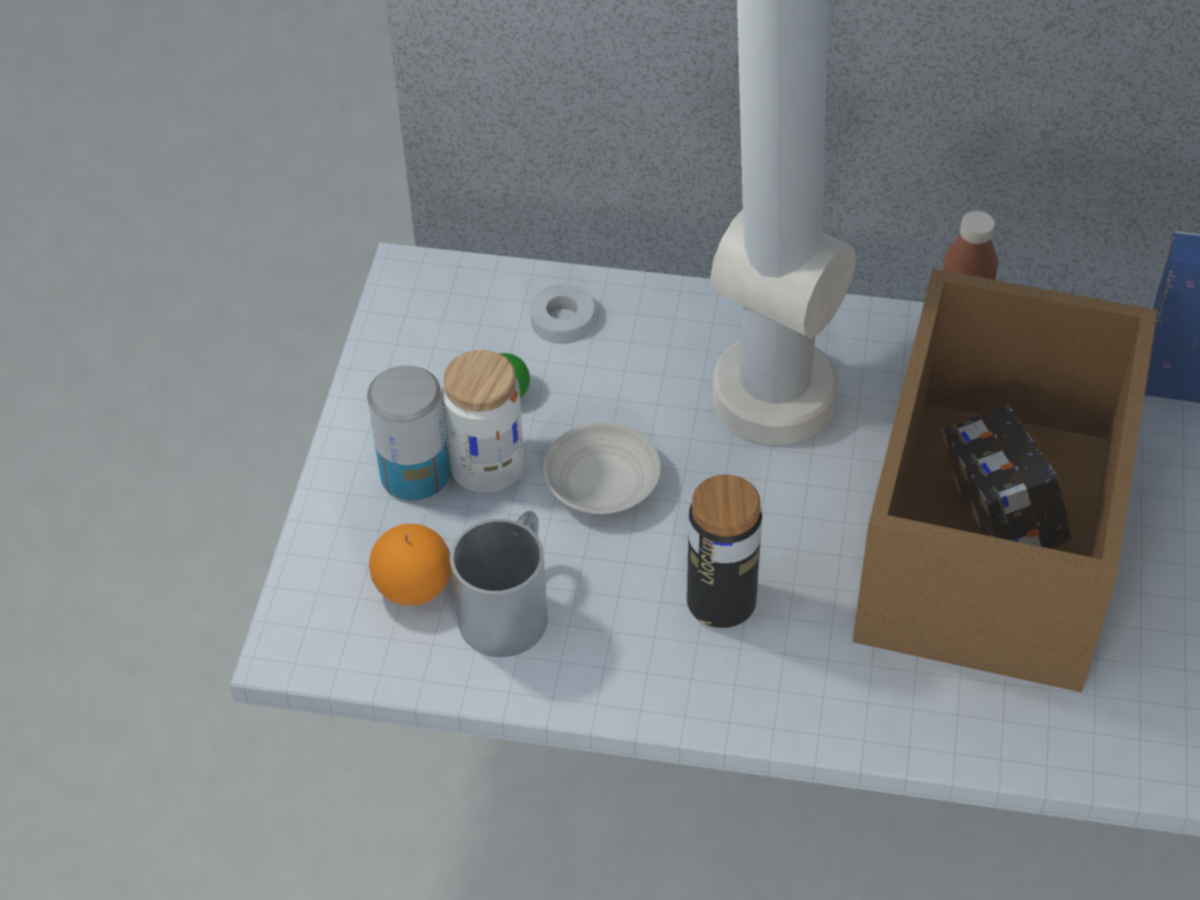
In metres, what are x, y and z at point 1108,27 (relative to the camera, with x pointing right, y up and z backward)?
(0.482, 0.401, -1.946)

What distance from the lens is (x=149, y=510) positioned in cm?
272.1

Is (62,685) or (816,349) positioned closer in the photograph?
(816,349)

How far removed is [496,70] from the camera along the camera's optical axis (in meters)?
2.117

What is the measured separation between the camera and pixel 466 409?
5.967 ft

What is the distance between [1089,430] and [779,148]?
1.555 ft

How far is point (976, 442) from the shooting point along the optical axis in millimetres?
1827

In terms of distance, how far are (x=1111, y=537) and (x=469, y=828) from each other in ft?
3.333

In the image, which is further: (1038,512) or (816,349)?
(816,349)

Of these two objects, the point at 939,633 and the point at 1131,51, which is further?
the point at 1131,51

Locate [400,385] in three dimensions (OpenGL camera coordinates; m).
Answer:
(-0.178, 0.058, -1.835)

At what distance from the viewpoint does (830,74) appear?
6.713 feet

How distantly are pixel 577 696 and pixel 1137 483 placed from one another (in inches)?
22.26

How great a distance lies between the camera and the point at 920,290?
2.256 meters

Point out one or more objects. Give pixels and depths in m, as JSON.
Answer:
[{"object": "bowl", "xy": [601, 468], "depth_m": 1.922}, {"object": "can", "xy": [409, 432], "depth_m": 1.826}]

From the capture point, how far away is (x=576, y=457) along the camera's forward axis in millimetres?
1926

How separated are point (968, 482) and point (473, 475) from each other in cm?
44.8

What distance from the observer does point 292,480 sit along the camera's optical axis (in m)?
2.749
